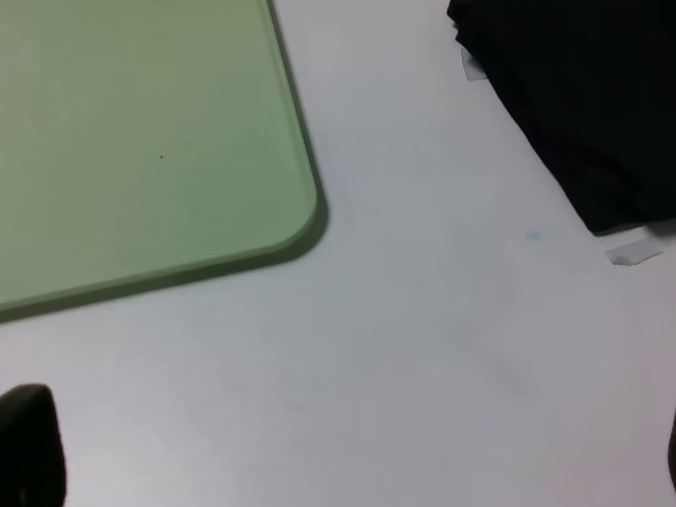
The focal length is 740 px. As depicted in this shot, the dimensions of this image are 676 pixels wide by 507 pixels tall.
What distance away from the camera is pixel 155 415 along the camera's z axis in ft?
1.162

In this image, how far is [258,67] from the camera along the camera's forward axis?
452 millimetres

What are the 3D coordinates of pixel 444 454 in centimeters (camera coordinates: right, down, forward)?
(4.9, 9.2, 34.2)

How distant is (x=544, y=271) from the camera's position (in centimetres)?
38.8

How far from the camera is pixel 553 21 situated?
1.444 ft

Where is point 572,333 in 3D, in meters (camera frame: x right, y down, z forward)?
(0.116, 0.040, 0.370)

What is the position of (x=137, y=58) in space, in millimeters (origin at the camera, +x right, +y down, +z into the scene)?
(-123, -119, 453)

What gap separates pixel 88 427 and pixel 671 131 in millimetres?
338

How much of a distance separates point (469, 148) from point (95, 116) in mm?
219

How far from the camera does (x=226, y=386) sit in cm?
36.1

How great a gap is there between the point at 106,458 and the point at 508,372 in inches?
7.63

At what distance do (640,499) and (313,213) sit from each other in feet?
0.683

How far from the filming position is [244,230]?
39.7 centimetres

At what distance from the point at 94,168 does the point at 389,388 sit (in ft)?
0.674

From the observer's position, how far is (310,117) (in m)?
0.439

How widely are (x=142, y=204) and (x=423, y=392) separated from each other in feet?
0.594

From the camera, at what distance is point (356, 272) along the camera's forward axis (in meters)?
0.389

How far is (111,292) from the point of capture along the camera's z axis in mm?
385
